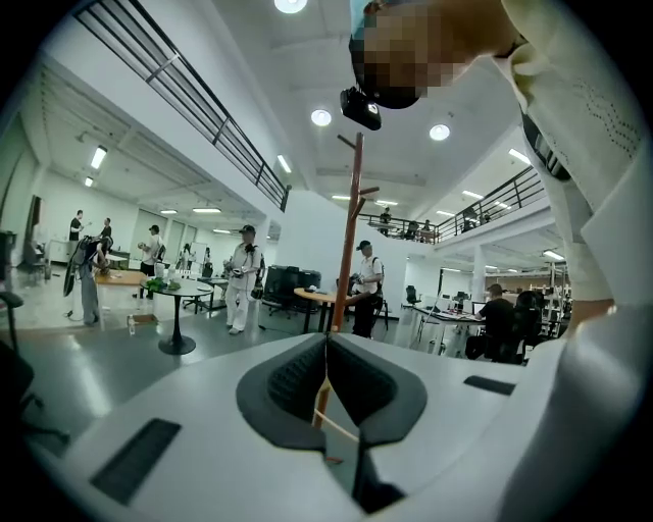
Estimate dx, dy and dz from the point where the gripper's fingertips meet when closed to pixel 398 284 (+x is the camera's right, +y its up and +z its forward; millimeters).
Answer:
(2208, -744, 4299)

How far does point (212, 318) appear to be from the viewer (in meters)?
2.170

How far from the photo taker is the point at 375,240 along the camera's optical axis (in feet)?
15.331

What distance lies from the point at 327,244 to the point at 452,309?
12.075ft

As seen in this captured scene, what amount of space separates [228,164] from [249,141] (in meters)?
0.919

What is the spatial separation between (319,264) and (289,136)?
453.9cm

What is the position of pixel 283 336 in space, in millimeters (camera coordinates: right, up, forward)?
(-666, -1229, 2224)

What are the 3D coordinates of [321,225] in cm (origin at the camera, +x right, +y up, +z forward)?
(-12.2, 108.3, 496.2)

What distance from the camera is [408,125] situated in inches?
141.18

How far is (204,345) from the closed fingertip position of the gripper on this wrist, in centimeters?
218.0

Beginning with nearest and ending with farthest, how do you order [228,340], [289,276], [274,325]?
[228,340]
[274,325]
[289,276]

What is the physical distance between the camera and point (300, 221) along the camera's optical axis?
516.0 centimetres

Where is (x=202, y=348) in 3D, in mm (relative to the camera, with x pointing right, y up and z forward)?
(-1413, -1029, 1345)

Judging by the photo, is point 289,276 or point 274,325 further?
point 289,276

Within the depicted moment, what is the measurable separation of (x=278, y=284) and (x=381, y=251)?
319.5cm

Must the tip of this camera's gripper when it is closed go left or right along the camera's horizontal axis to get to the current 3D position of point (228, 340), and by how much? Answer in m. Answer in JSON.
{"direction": "left", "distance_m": 1.309}

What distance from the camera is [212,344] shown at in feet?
4.899

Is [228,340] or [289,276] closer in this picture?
[228,340]

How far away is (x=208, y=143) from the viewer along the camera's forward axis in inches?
67.67

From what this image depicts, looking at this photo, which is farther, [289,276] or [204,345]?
[289,276]

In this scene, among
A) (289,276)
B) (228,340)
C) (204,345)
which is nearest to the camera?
(204,345)

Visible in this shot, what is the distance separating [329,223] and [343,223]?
1.519ft

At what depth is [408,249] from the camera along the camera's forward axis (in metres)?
4.541

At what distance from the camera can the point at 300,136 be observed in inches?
175.71

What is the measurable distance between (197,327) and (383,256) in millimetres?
4710

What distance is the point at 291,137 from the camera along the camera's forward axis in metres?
4.450
